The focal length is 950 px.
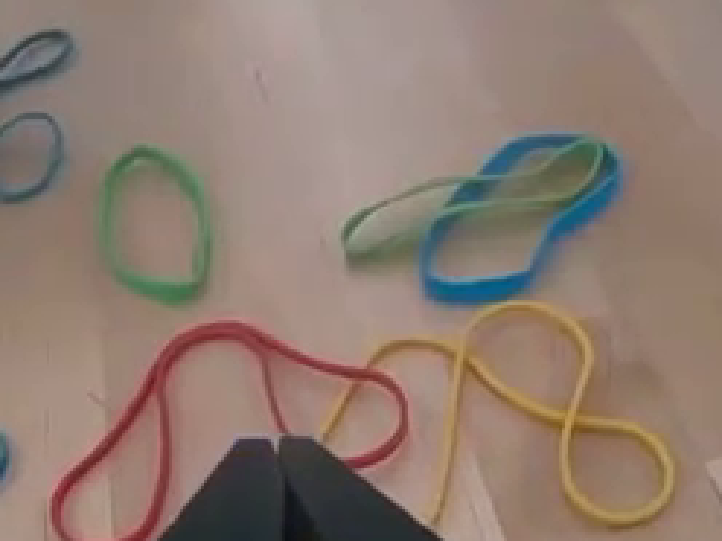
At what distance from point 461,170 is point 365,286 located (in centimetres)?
5.5

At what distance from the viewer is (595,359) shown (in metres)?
0.254

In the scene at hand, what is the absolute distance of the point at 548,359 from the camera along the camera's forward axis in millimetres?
256

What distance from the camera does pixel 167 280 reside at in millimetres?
293

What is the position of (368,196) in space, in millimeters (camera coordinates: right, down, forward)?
(1, -23, 308)

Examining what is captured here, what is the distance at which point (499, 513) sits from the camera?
0.226 metres

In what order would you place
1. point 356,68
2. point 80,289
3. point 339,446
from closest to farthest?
point 339,446
point 80,289
point 356,68

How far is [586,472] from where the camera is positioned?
23.1 cm

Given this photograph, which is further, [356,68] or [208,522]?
[356,68]

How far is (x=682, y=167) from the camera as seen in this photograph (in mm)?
299

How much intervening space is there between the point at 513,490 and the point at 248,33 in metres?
0.229

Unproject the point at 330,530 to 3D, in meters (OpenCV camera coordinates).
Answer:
(-0.003, 0.024, 0.086)

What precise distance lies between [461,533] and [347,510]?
0.457 feet

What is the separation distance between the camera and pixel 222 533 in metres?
0.082

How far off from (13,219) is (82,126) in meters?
0.053

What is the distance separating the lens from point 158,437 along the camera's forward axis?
25.2 cm

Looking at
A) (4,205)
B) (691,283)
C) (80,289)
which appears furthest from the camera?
(4,205)

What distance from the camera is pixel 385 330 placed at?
0.882ft

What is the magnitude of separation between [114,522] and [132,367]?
51mm

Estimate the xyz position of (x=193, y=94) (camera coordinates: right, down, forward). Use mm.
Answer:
(-64, -67, 362)

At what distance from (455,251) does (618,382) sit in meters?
0.062

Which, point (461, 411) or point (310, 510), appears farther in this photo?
point (461, 411)

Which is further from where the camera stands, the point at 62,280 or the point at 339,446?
the point at 62,280
